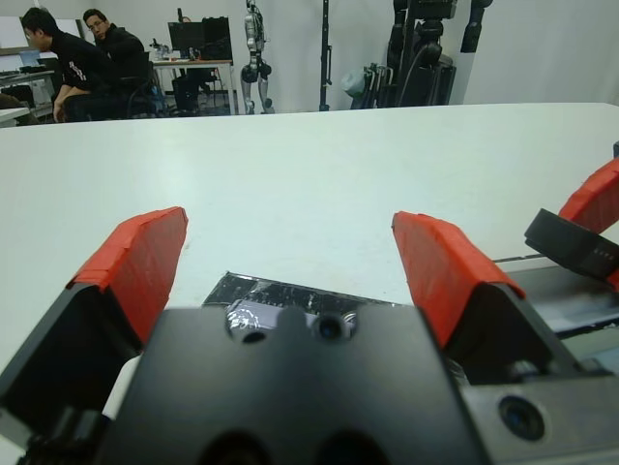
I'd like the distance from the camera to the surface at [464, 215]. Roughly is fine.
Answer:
0.26 m
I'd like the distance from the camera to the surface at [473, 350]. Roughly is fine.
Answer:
0.08 m
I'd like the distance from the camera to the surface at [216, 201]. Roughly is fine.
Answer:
0.28 m
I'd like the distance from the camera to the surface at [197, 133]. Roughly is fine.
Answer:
0.50 m
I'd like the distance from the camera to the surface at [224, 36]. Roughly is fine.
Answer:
2.58 m
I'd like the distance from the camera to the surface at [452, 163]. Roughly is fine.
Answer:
0.37 m
